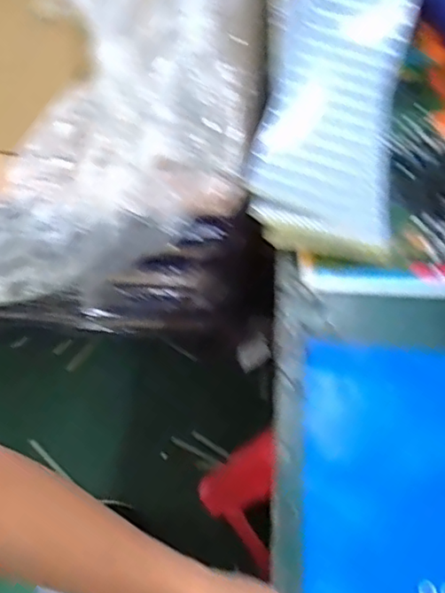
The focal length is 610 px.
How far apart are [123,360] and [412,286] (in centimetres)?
78.9

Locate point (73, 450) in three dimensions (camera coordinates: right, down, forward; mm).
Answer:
(-314, 322, 1265)

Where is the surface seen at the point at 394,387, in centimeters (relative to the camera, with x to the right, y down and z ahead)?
(18.5, 9.8, 67.0)

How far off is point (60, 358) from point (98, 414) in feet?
0.524

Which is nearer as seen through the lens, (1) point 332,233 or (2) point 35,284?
(1) point 332,233

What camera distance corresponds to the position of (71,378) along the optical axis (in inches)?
52.58

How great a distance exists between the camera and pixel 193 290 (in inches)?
40.00

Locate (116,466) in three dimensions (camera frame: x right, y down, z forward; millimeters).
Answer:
(-219, 351, 1249)

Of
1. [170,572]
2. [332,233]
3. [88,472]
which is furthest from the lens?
[88,472]

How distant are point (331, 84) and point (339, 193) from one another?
162 mm

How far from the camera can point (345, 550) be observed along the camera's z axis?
61.3 centimetres

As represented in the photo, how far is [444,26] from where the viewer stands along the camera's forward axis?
2.761ft

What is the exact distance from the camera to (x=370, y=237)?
2.324ft

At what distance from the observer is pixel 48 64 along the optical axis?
3.203 feet

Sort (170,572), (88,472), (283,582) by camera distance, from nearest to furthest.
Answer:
(170,572)
(283,582)
(88,472)

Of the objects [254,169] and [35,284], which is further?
[35,284]

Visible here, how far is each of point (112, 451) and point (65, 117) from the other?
726mm

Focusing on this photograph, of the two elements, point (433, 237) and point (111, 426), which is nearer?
point (433, 237)

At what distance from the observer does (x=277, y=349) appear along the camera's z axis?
25.75 inches

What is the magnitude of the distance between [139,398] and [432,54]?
0.854 m

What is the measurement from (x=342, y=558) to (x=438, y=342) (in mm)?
246

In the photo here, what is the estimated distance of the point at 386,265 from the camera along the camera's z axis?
0.701 m

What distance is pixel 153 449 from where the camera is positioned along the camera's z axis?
1.266m
